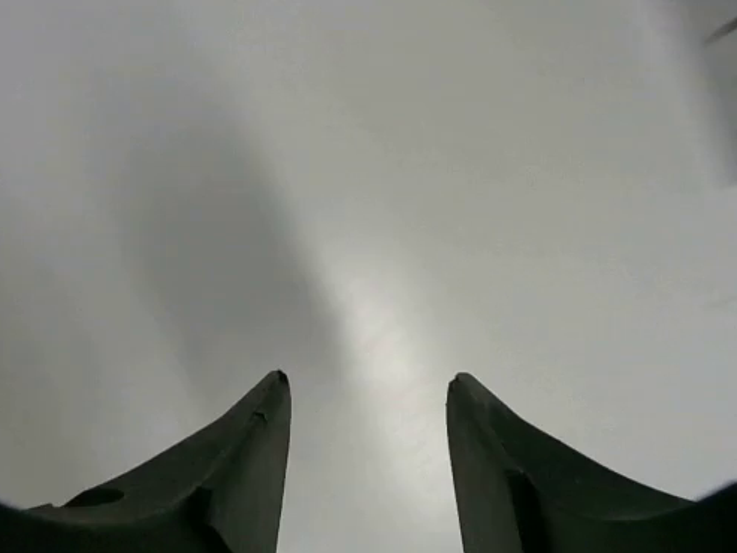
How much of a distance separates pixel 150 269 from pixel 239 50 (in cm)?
14.9

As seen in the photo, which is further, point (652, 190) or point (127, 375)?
point (652, 190)

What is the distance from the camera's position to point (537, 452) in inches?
3.57

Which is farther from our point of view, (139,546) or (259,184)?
(259,184)

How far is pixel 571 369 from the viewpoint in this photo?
39.2 centimetres

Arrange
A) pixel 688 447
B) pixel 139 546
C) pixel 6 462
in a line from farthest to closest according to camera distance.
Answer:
pixel 688 447 > pixel 6 462 > pixel 139 546

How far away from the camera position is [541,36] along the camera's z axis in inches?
15.68

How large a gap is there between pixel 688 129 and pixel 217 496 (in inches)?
16.94

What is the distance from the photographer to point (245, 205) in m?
0.374

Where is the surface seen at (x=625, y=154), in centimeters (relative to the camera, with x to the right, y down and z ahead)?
(17.6, -8.3, 40.1)

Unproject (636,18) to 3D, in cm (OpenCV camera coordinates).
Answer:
(18.4, -17.8, 40.5)

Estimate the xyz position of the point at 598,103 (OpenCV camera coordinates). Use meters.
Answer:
(0.157, -0.118, 0.401)

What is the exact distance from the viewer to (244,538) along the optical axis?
9.1 centimetres

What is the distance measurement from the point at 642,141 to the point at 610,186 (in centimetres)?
3.9

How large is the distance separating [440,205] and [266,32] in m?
0.156

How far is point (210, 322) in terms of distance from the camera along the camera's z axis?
36.9cm

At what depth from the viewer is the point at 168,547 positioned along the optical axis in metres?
0.061

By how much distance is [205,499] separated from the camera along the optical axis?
0.074 meters

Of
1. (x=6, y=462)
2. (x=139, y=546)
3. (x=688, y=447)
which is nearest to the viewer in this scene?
(x=139, y=546)

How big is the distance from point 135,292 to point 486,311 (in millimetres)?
224

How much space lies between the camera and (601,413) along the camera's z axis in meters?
0.393

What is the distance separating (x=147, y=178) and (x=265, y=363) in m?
0.137

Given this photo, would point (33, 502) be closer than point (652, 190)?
Yes
